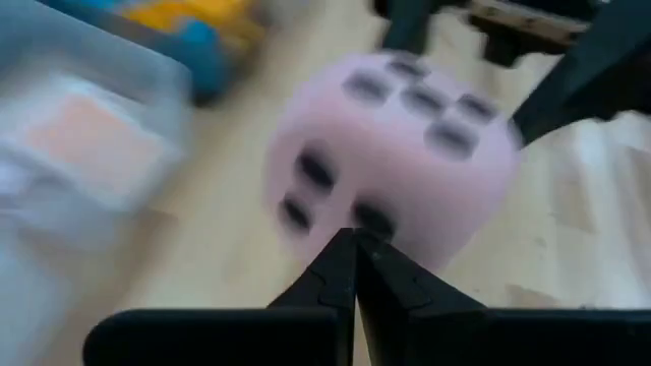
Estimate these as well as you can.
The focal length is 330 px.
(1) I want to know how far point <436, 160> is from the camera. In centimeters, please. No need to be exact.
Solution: 9
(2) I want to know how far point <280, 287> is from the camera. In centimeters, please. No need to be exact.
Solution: 24
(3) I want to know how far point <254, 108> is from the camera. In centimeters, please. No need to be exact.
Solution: 33
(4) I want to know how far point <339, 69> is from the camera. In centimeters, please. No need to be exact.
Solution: 10
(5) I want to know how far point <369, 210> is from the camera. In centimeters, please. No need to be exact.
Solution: 10
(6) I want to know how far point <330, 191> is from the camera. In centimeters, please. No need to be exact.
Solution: 10
